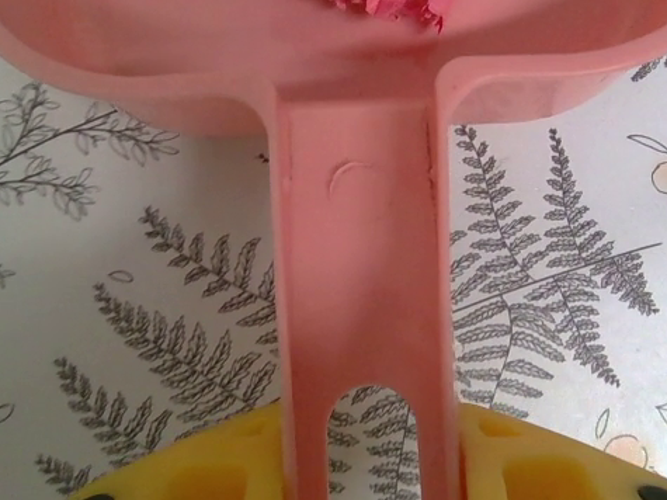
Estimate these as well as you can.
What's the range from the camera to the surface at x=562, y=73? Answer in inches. around 3.0 in
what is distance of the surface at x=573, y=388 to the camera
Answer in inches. around 4.9 in
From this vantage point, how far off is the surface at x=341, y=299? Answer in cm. around 8.3 cm
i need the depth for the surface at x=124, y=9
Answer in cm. around 11.4 cm
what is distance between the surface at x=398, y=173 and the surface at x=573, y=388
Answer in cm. around 7.5 cm
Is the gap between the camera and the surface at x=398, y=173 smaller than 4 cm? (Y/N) N
